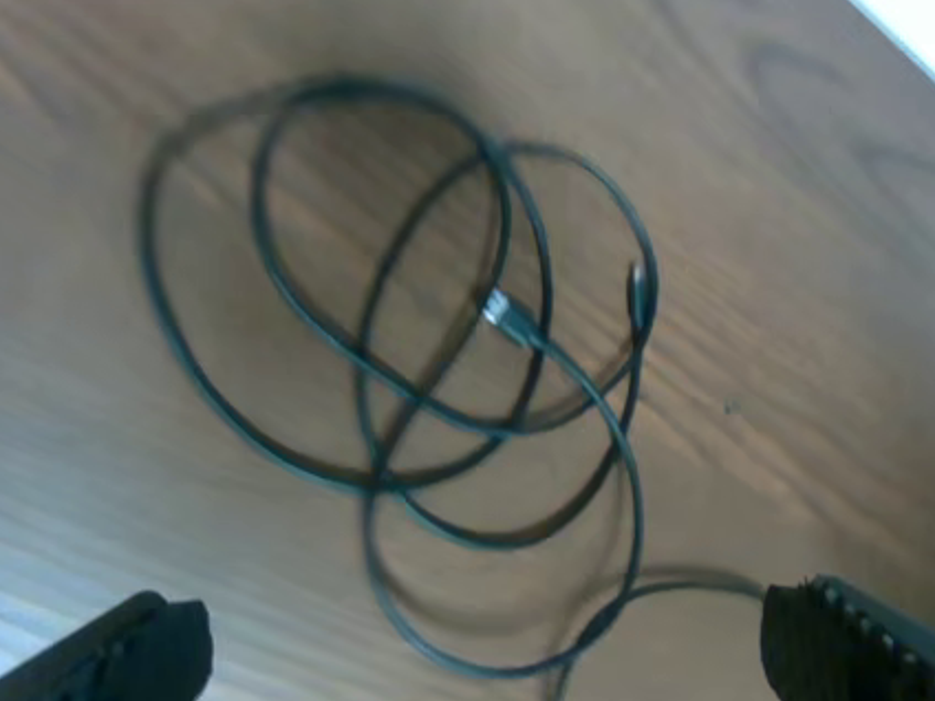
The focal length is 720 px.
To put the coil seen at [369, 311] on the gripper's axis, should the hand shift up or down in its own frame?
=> down
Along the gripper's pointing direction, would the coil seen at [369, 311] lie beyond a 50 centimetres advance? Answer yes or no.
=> no
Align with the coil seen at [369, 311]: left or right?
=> left
